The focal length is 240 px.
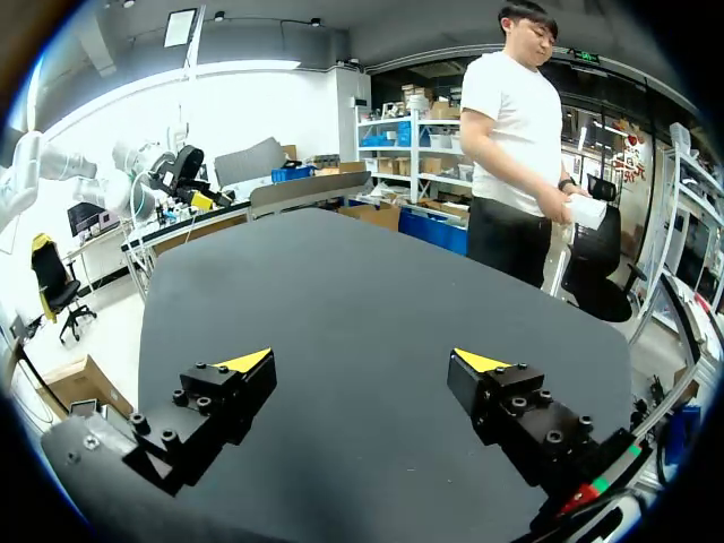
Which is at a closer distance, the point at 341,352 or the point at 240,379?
the point at 240,379

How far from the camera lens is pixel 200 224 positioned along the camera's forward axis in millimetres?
1213

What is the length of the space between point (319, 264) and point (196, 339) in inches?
12.11

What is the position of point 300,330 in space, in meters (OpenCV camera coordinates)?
(-0.094, 0.086, 0.333)

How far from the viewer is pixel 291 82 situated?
8.840ft

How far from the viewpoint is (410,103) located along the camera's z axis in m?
2.439

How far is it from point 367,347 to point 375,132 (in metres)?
3.975

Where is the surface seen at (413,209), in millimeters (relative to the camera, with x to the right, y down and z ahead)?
(596, -762, 2807)

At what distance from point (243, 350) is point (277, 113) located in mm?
3715

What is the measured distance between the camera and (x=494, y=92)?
47.7cm

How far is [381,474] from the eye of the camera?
15.6 cm

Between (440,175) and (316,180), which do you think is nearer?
(316,180)

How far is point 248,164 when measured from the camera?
8.663ft

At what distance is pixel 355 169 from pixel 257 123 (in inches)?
68.87

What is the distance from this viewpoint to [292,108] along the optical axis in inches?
114.89

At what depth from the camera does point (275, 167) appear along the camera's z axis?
9.421 feet

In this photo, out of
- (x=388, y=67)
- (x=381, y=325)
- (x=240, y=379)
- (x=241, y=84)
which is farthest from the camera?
(x=388, y=67)

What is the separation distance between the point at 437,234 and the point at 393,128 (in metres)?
1.946

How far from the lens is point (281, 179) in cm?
222.0

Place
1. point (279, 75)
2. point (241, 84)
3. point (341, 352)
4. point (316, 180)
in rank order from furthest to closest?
1. point (279, 75)
2. point (241, 84)
3. point (316, 180)
4. point (341, 352)

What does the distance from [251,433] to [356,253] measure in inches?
17.69

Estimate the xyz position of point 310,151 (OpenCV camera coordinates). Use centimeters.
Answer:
(-86.7, -194.1, 340.5)

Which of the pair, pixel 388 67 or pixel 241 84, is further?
pixel 388 67
